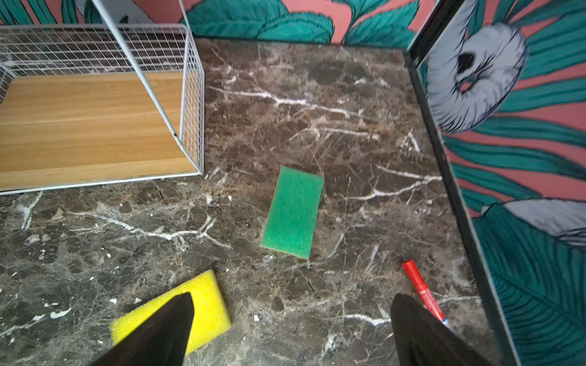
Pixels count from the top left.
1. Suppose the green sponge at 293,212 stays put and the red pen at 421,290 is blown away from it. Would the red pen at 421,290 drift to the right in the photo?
yes
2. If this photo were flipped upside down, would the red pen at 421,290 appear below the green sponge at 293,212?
no
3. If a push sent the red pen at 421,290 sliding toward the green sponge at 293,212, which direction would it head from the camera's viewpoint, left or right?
left
